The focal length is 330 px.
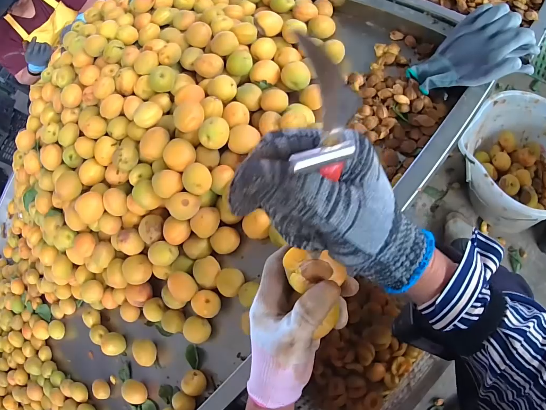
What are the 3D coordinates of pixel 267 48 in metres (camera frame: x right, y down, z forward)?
(-0.009, -0.272, 0.518)

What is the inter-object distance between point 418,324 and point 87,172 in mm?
538

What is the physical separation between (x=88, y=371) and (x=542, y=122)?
113.6cm

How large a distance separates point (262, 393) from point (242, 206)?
173 millimetres

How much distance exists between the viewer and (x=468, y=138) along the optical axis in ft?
1.849

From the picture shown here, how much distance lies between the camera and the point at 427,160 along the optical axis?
0.365m

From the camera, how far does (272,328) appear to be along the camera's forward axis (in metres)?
0.252

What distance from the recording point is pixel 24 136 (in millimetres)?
505

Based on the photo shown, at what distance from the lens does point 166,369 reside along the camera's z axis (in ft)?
1.582

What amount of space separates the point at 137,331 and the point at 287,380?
1.316 feet

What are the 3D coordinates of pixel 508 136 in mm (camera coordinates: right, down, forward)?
(555, -183, 615)

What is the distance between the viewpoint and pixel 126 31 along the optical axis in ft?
1.632

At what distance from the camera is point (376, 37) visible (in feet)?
1.667

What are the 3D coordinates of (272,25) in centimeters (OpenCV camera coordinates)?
(0.1, -30.8, 49.6)

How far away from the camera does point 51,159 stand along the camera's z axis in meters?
0.505

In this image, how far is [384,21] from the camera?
495mm

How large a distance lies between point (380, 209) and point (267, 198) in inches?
2.31
